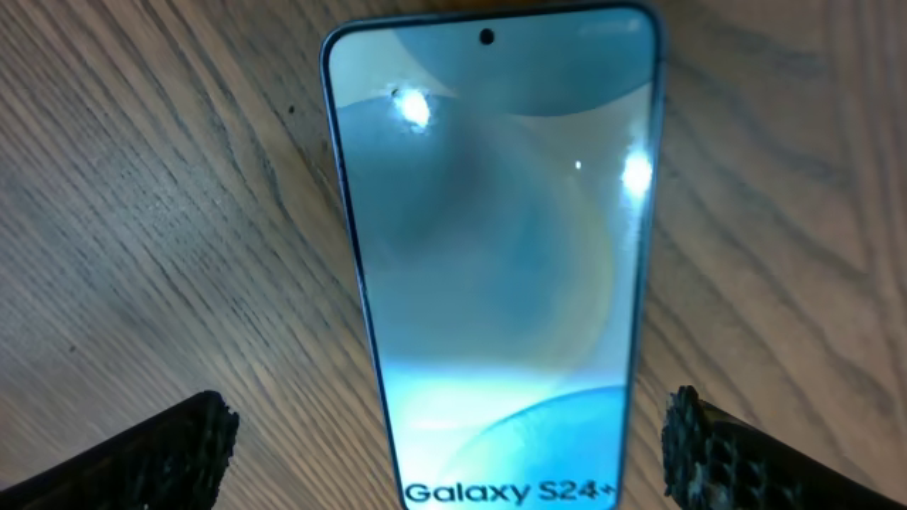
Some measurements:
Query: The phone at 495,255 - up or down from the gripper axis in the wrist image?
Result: up
